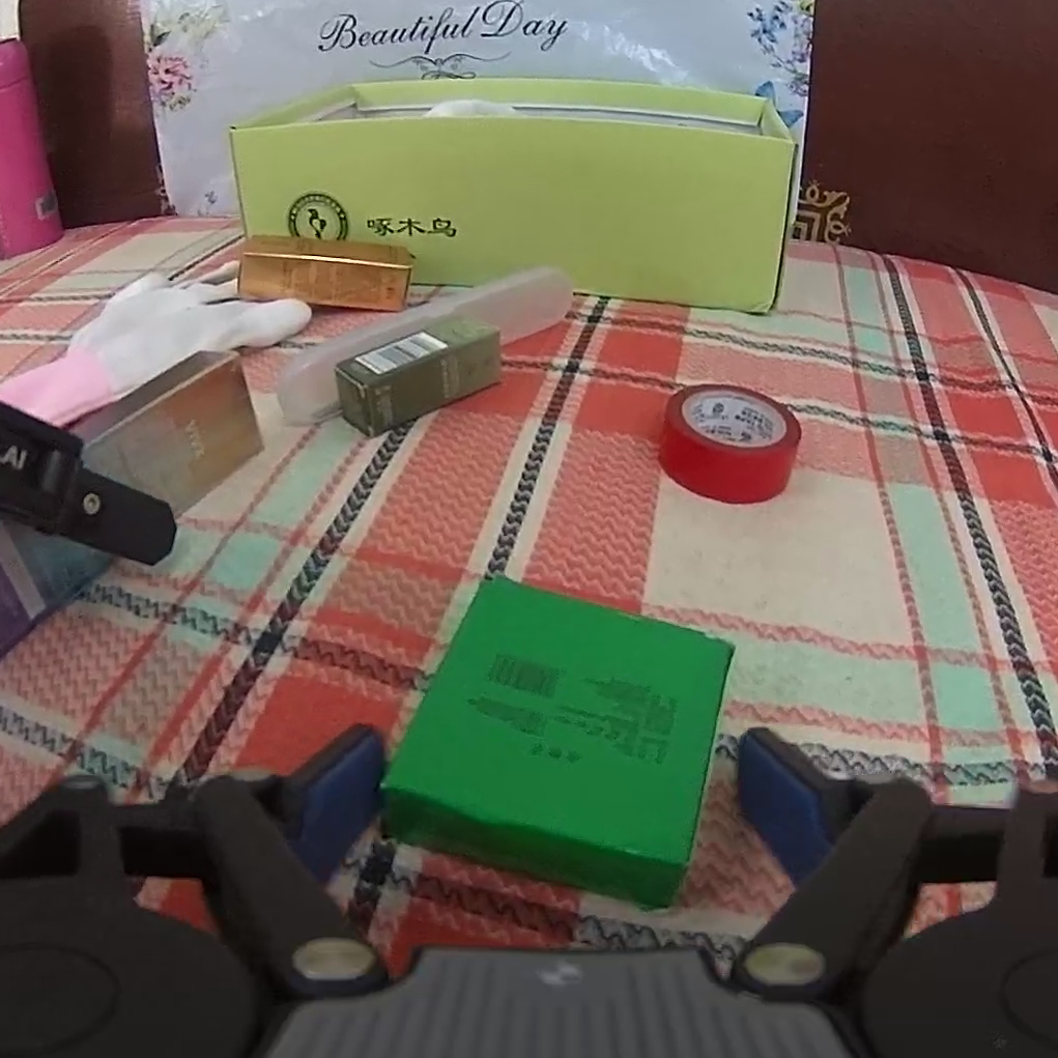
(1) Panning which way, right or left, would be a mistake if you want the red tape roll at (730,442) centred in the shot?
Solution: left
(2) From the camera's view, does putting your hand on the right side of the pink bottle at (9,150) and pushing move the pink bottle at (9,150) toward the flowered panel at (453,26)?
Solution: no
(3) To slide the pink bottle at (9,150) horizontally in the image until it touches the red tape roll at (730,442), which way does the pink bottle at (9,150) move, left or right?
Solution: right
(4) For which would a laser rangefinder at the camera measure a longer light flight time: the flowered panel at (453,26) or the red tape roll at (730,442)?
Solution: the flowered panel
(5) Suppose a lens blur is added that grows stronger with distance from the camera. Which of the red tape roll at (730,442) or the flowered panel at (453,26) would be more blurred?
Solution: the flowered panel
